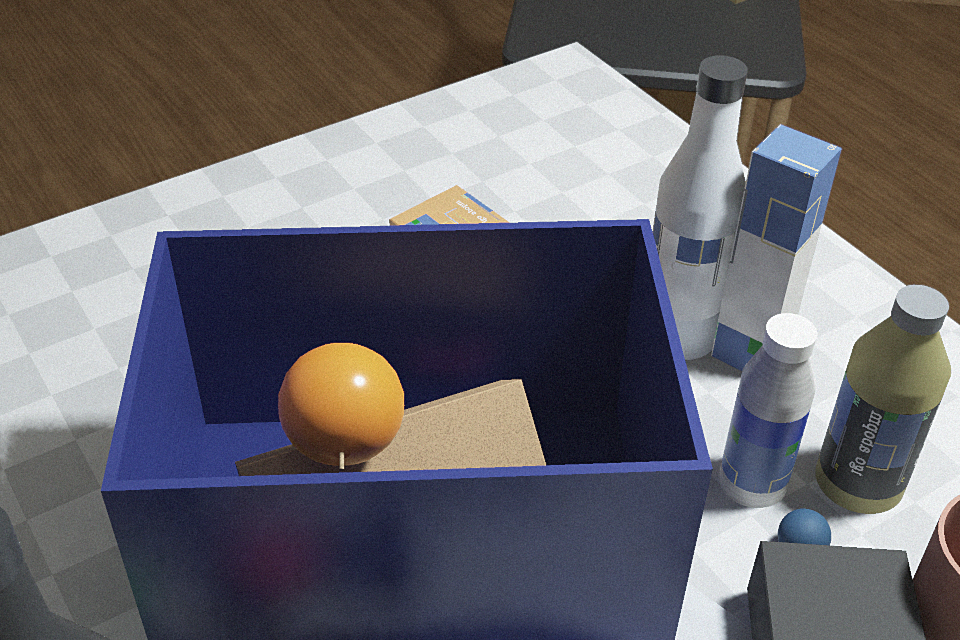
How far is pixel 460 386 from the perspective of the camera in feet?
2.73

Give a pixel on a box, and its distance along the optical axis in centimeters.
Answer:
(773, 239), 80.9 centimeters

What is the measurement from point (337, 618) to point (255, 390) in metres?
0.20

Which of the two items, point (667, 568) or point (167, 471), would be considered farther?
point (167, 471)

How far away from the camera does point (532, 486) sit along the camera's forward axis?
60.5 cm

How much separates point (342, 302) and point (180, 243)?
10.7cm

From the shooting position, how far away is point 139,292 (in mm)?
951

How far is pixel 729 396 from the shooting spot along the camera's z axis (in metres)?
0.88

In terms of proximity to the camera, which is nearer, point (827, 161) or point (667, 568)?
point (667, 568)

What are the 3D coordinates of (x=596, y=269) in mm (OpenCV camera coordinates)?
(74, -32, 767)

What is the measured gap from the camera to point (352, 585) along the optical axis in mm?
654

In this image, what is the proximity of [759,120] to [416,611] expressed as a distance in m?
1.97

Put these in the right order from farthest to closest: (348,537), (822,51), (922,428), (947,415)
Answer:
(822,51)
(947,415)
(922,428)
(348,537)

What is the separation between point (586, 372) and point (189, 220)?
386 mm

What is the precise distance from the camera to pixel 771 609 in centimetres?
68.5

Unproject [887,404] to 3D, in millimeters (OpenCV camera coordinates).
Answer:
(246, 51, 733)

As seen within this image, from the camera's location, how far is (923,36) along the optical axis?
8.922 feet

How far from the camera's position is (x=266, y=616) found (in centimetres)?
66.9
